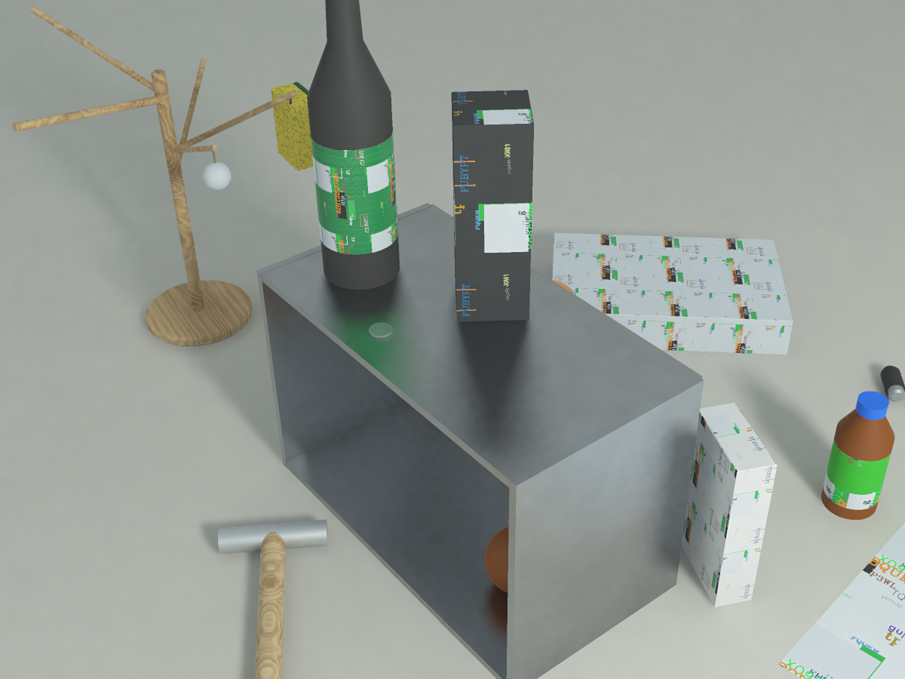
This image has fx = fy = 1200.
spatial distance the hammer near x=271, y=579 to the box near x=682, y=289 (centimetres): 65.6
Euclidean distance the coin near x=380, y=330 to the plug near x=893, y=383 (centimetres): 66.3
farther one between the hammer near x=271, y=579 and the plug near x=893, y=383: plug
range the spot at pixel x=514, y=104 to the spot at pixel x=738, y=571 (centimetres): 49.0
